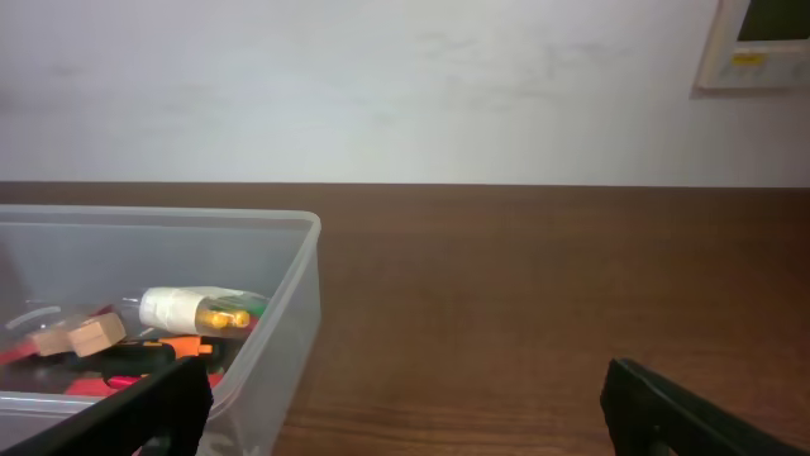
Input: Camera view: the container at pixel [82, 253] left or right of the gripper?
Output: Easy: left.
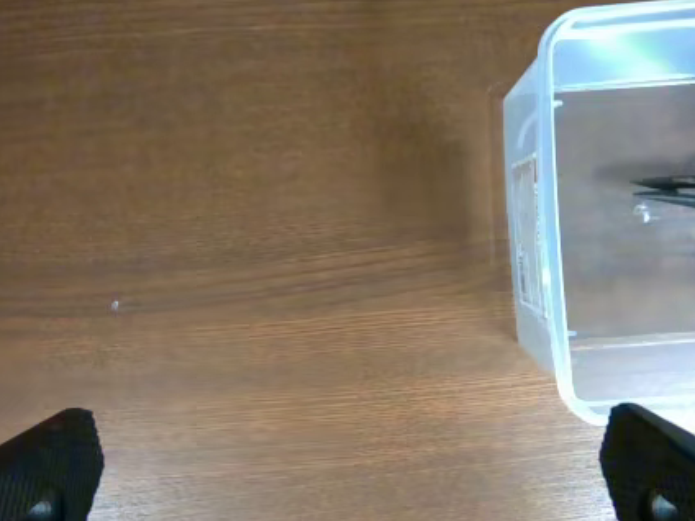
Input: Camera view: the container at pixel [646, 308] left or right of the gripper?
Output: Easy: right.
